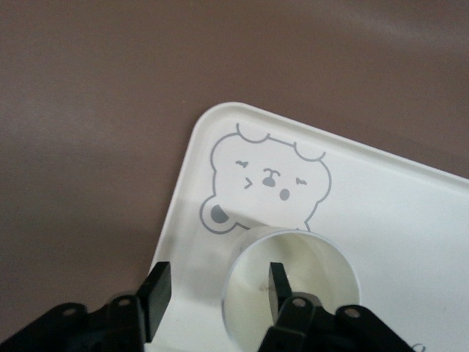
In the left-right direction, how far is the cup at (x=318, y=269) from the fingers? 6.5 centimeters right
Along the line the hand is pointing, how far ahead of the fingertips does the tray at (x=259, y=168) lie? 7.1 centimeters
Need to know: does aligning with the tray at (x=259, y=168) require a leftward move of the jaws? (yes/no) no
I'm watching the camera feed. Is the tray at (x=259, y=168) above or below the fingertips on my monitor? above
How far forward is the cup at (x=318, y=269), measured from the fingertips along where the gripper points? 2.7 centimeters
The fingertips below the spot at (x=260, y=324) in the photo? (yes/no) no
